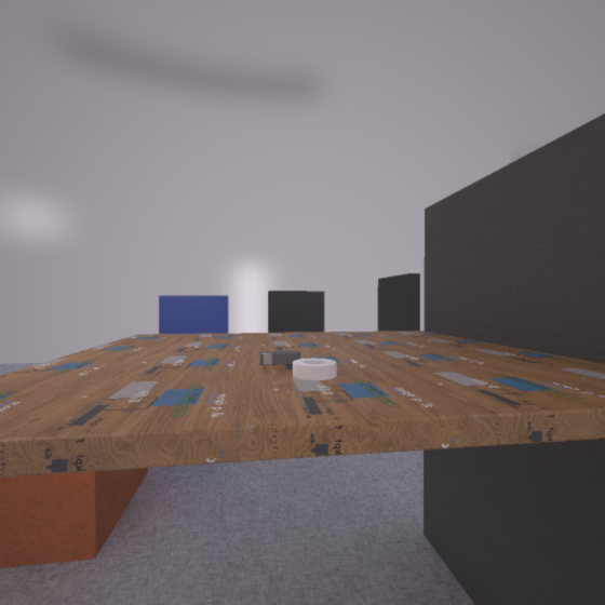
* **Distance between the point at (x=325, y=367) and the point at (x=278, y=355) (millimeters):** 128 millimeters
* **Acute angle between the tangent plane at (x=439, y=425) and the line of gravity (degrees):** 1°
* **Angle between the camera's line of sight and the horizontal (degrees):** 0°
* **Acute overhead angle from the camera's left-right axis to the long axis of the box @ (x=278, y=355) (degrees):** 6°
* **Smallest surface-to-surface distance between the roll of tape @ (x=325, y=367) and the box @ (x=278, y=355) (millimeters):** 55 millimeters
